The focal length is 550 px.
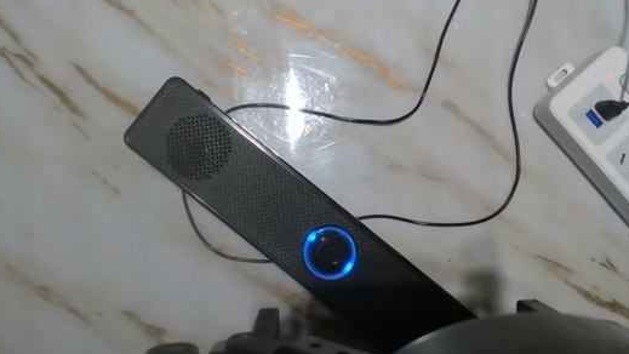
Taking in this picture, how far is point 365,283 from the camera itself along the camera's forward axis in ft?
1.22

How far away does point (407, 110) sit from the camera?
1.408 feet

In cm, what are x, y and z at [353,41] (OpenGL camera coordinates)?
(3.0, 10.5, -42.9)

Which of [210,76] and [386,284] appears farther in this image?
[210,76]

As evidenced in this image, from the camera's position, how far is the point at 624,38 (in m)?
0.43

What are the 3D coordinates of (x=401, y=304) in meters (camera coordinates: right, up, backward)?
(0.060, -0.087, -0.373)

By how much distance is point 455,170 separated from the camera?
1.407 feet

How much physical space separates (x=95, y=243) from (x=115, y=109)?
4.14 inches

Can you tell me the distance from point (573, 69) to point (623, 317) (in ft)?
0.64

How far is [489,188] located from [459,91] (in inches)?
3.09

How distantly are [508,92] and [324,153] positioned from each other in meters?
0.15

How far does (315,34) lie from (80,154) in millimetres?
205

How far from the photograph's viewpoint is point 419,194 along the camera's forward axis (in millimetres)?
428

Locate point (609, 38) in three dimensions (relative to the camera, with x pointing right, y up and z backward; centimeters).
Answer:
(22.7, 10.7, -43.3)

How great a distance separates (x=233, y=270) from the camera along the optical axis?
42.6 centimetres

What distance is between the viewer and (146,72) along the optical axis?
0.43 metres

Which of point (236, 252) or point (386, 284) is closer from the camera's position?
point (386, 284)

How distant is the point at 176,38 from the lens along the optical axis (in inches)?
16.84

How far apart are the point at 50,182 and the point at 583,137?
1.318ft

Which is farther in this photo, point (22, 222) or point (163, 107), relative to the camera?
point (22, 222)

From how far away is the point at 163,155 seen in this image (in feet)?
1.20
